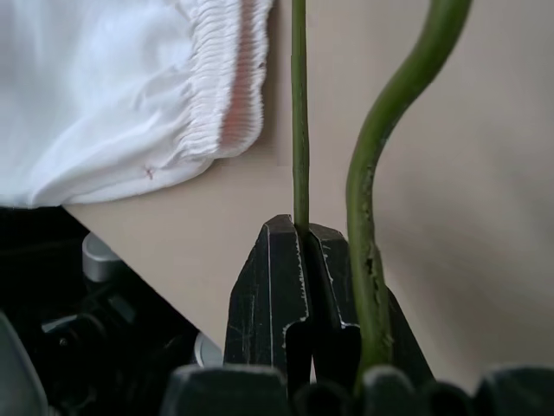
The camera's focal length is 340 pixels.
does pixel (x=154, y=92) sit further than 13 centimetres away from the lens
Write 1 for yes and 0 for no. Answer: 1
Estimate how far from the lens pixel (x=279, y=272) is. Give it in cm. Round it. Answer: 6 centimetres
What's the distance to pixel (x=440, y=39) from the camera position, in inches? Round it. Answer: 2 inches
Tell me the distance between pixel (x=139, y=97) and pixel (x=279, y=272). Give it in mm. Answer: 186 millimetres
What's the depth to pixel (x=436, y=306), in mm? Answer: 130 millimetres
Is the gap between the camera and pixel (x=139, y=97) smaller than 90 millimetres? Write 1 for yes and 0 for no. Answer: 0
